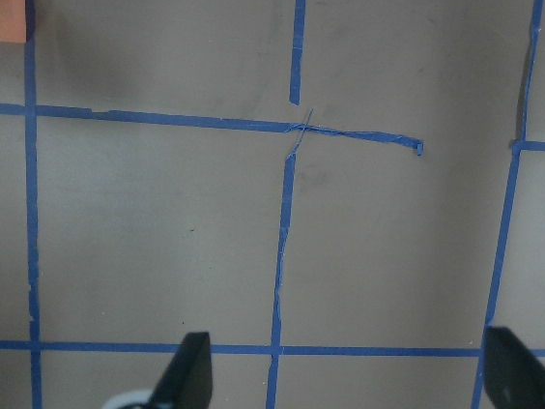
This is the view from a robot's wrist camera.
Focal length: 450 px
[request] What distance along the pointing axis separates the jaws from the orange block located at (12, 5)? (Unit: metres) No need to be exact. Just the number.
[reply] 0.24
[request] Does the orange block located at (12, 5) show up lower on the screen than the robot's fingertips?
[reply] no
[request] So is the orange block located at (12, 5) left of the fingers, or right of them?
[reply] left
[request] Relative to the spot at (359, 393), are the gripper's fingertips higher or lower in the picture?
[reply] higher
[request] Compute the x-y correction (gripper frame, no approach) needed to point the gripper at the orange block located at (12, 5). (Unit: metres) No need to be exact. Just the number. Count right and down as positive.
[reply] (-0.27, -0.18)
